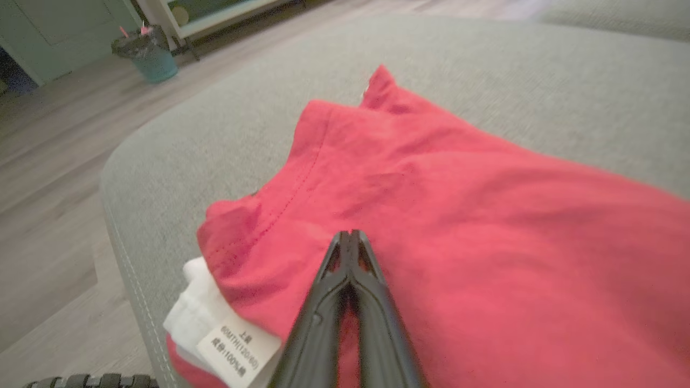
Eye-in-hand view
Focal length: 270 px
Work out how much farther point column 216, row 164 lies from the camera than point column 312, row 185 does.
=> Roughly 9.5cm.
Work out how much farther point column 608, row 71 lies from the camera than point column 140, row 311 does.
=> Roughly 4.0cm.
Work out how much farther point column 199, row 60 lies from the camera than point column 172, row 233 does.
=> Roughly 154.8cm.
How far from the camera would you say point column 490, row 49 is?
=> Roughly 27.2cm.
